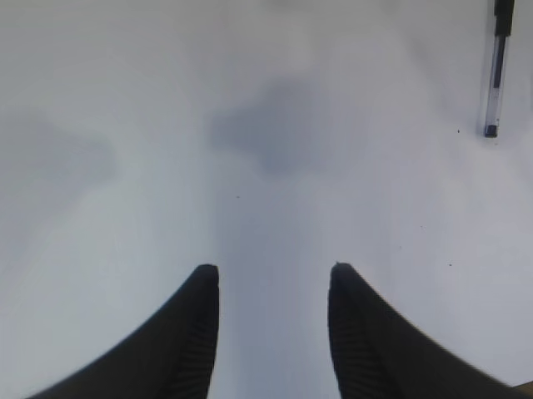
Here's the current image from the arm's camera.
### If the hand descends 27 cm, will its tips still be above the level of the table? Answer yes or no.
No

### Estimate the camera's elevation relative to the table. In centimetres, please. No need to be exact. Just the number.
28

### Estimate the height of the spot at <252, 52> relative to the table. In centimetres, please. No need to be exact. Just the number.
0

